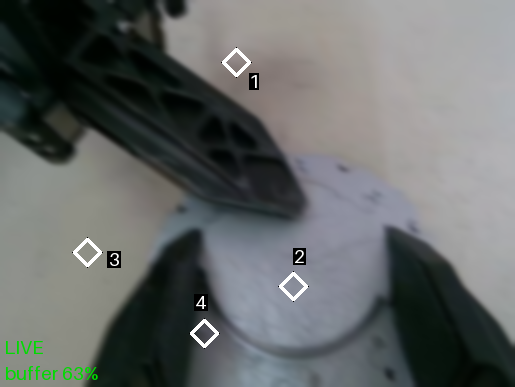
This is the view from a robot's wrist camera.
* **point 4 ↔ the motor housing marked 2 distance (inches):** 1.1
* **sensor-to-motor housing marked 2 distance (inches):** 3.7
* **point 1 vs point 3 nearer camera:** point 3
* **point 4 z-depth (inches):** 3.7
